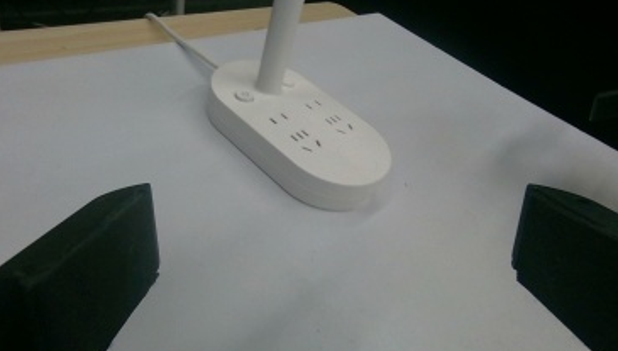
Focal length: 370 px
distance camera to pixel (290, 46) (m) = 0.29
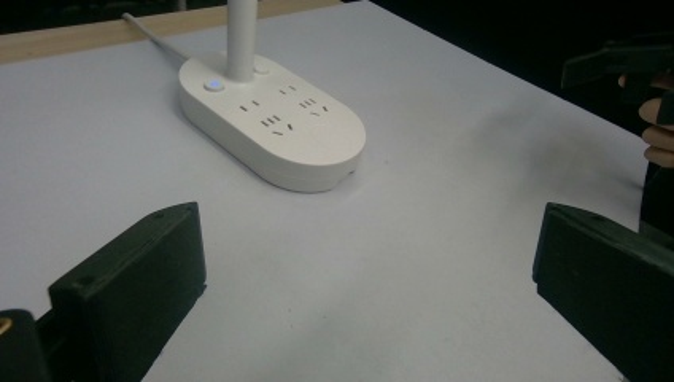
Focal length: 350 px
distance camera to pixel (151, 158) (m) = 0.26
